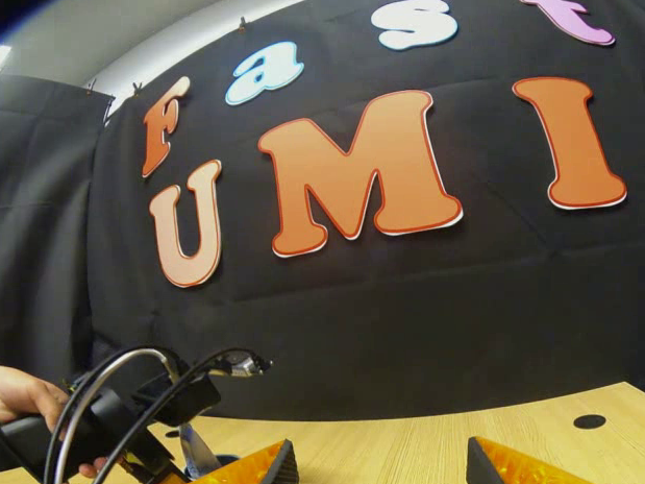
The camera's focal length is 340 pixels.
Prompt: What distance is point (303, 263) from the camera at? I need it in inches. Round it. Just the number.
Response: 26

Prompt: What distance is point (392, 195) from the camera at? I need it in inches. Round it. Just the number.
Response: 23

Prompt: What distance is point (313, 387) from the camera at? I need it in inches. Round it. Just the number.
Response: 25

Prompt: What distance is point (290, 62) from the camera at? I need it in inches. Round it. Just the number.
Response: 29

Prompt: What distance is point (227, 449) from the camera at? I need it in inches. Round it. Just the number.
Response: 20

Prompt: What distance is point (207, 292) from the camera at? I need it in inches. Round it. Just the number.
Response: 30

